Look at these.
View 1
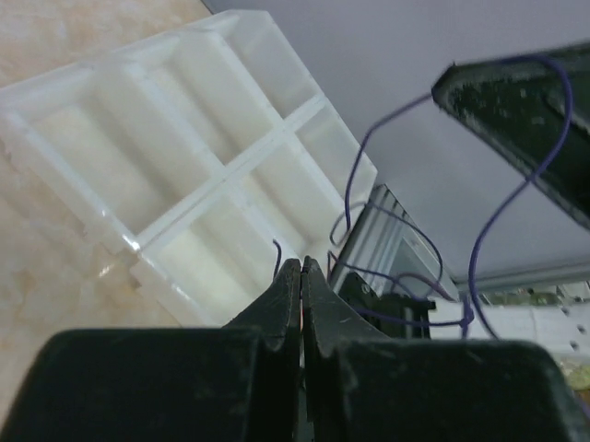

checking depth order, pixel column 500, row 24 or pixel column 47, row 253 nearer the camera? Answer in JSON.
{"answer": "pixel column 47, row 253"}
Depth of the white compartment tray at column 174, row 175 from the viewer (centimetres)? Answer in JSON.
{"answer_cm": 40.1}
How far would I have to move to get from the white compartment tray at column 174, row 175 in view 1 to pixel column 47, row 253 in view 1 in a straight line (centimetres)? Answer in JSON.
{"answer_cm": 14.4}
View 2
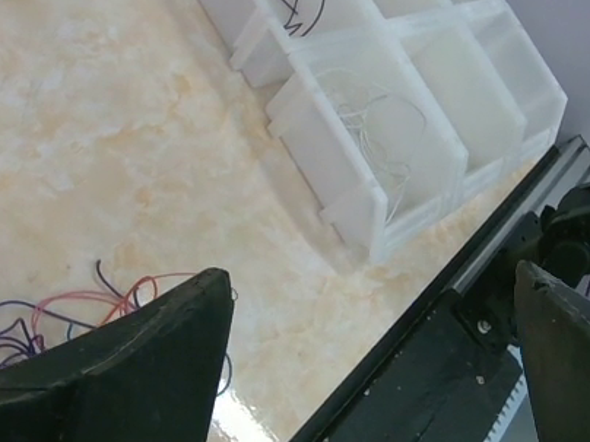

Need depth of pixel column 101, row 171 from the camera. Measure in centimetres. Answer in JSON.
{"answer_cm": 43.2}
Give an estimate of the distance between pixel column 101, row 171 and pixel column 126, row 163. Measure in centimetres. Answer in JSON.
{"answer_cm": 1.9}
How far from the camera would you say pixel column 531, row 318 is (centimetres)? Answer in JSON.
{"answer_cm": 12.7}
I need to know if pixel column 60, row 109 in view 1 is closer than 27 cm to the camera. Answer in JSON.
{"answer": false}
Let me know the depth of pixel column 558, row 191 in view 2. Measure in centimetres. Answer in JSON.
{"answer_cm": 70.7}
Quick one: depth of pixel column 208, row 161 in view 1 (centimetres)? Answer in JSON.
{"answer_cm": 36.9}
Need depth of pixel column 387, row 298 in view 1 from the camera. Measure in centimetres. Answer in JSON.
{"answer_cm": 44.7}
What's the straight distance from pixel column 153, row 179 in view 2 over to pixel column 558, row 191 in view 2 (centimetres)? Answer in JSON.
{"answer_cm": 51.8}
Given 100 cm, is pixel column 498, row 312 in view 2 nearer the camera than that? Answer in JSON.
{"answer": true}
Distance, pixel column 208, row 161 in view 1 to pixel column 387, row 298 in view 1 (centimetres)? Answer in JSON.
{"answer_cm": 26.8}
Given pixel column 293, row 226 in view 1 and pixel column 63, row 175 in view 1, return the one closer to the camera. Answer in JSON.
{"answer": "pixel column 63, row 175 in view 1"}
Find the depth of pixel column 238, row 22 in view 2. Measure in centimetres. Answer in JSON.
{"answer_cm": 49.6}
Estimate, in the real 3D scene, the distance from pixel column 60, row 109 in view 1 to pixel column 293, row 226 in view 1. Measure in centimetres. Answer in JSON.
{"answer_cm": 30.9}
